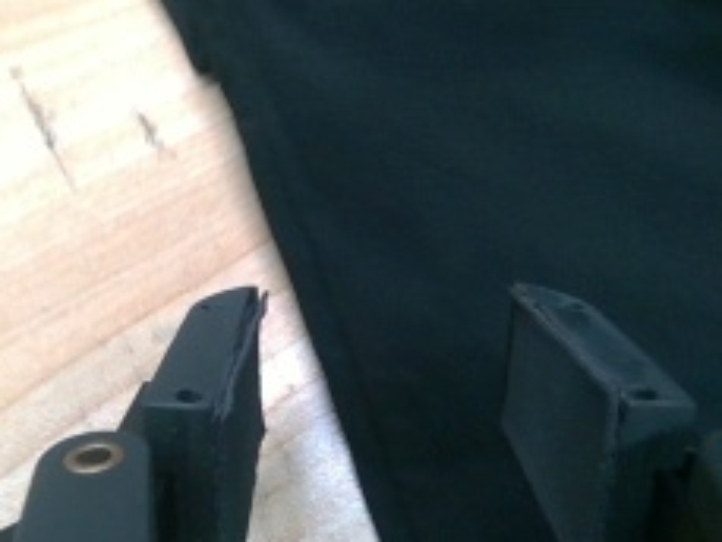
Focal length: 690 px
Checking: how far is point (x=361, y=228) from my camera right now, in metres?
0.146 m

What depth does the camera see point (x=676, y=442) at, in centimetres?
7.2 cm

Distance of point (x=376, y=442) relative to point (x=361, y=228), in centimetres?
4.6 cm

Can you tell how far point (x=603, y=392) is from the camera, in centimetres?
7.4 cm

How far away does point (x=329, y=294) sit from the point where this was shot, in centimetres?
13.8 cm

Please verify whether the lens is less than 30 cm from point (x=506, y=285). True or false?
true

